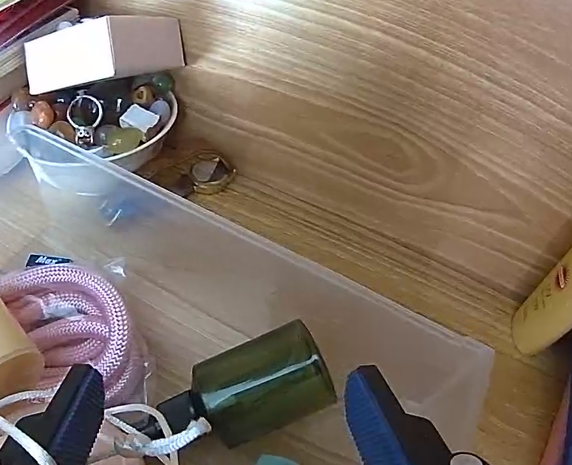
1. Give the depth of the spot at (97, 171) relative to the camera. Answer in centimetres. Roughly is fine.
21 cm.
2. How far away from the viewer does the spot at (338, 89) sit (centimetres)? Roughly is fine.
Close to 26 cm.
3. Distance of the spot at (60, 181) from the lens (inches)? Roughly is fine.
Maybe 9 in.
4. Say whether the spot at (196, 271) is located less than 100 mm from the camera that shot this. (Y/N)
N
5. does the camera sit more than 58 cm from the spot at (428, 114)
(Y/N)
N
